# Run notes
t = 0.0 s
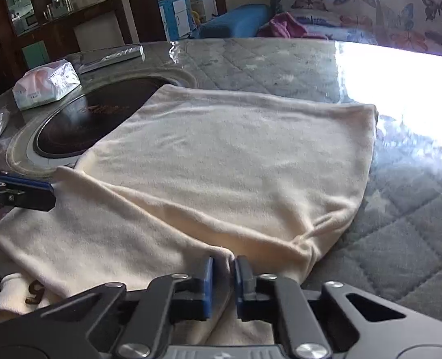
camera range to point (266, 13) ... 160.7 cm
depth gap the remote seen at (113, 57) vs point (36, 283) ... 46.9 cm
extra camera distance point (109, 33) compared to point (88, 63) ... 175.2 cm
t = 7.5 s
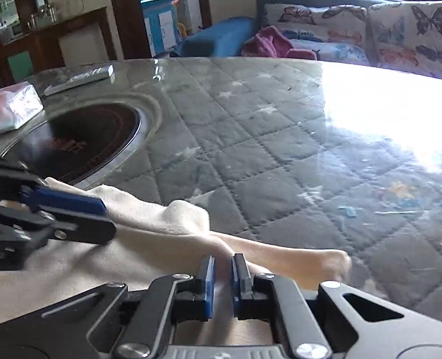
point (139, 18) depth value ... 233.4 cm
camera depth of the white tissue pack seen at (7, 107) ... 41.4 cm
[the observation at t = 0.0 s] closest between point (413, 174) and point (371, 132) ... point (413, 174)
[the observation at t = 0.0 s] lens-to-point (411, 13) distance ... 126.5 cm
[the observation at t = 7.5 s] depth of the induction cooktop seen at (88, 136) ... 37.2 cm
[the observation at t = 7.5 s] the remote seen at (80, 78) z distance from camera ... 56.3 cm
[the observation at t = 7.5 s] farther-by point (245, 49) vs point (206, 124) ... 111.3 cm
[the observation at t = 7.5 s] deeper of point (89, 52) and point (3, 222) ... point (89, 52)
